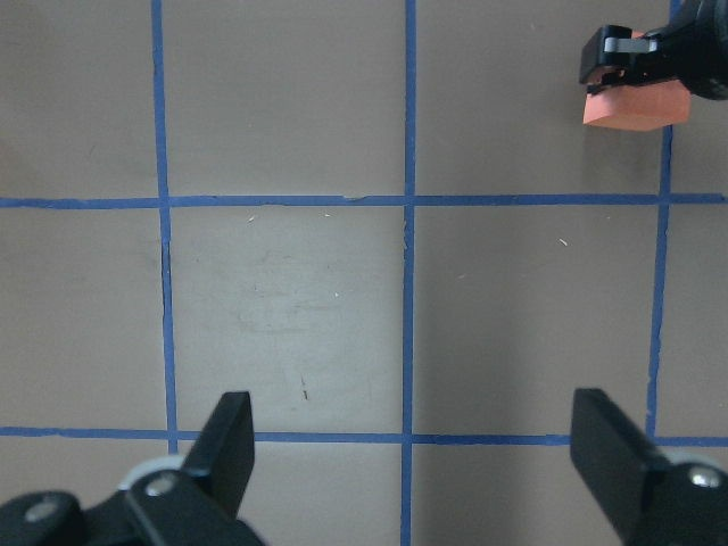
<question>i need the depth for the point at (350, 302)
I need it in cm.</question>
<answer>About 51.1 centimeters from the camera.</answer>
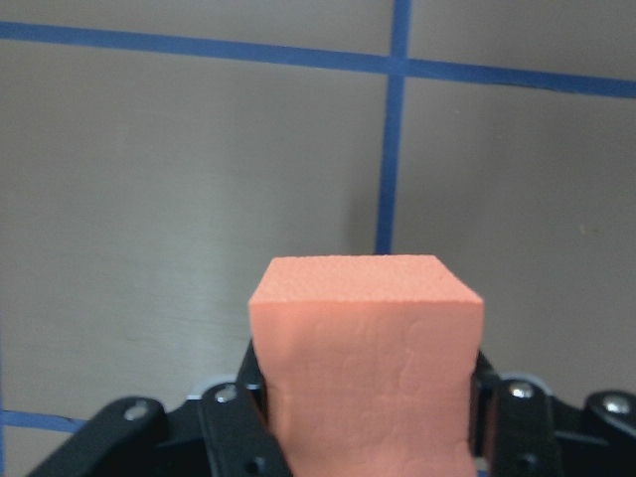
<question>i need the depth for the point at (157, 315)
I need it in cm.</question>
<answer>About 27.8 centimeters from the camera.</answer>
